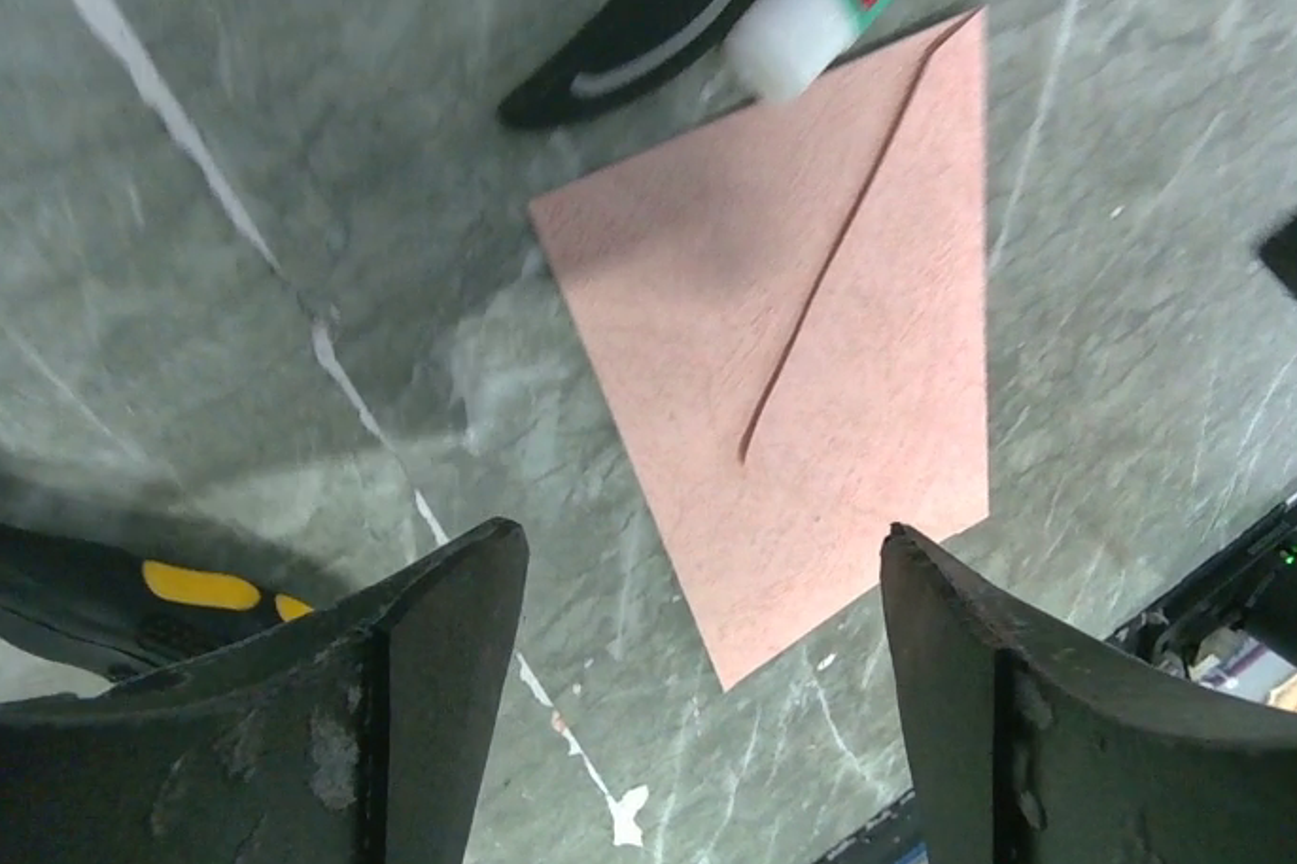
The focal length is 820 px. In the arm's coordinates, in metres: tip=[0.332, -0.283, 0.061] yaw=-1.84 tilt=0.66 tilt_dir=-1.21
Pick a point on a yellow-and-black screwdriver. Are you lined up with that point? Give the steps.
Yellow-and-black screwdriver: pixel (108, 613)
Spot straight below the gripper: (596, 429)
Offset right in the picture ≈ -0.091 m
Offset up in the picture ≈ 0.001 m
Picture right, in the arm's axes = (cos(yaw), sin(yaw)) = (cos(-1.84), sin(-1.84)) = (-0.266, -0.964)
Picture up, in the arm's axes = (-sin(yaw), cos(yaw)) = (0.964, -0.266)
Move = offset right * picture right + offset up * picture up = -0.091 * (-0.266, -0.964) + 0.001 * (0.964, -0.266) = (0.025, 0.087) m
Goal = tip + move = (0.332, -0.283) + (0.025, 0.087) = (0.357, -0.196) m
Distance to move = sqrt(0.025^2 + 0.087^2) = 0.091 m
Lined up (within 0.02 m)? 0.091 >= 0.02, so no
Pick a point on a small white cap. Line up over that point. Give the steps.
Small white cap: pixel (793, 33)
Spot straight below the gripper: (596, 429)
Offset right in the picture ≈ 0.035 m
Offset up in the picture ≈ 0.081 m
Picture right, in the arm's axes = (cos(yaw), sin(yaw)) = (cos(-1.84), sin(-1.84)) = (-0.266, -0.964)
Picture up, in the arm's axes = (-sin(yaw), cos(yaw)) = (0.964, -0.266)
Move = offset right * picture right + offset up * picture up = 0.035 * (-0.266, -0.964) + 0.081 * (0.964, -0.266) = (0.069, -0.055) m
Goal = tip + move = (0.332, -0.283) + (0.069, -0.055) = (0.401, -0.338) m
Distance to move = sqrt(0.069^2 + (-0.055)^2) = 0.088 m
Already lined up (within 0.02 m)? 0.088 >= 0.02, so no
